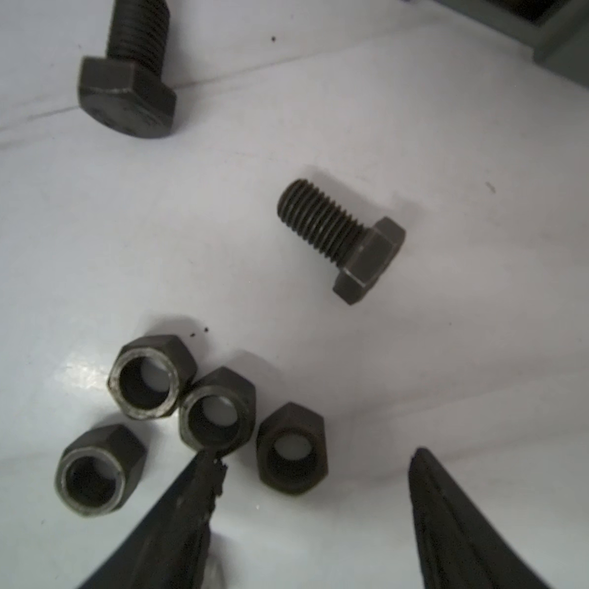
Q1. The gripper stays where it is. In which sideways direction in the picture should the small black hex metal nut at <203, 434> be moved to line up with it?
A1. right

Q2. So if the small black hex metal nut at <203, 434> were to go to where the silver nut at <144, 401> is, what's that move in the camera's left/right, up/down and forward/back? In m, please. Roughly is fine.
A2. left 0.02, up 0.01 and back 0.00

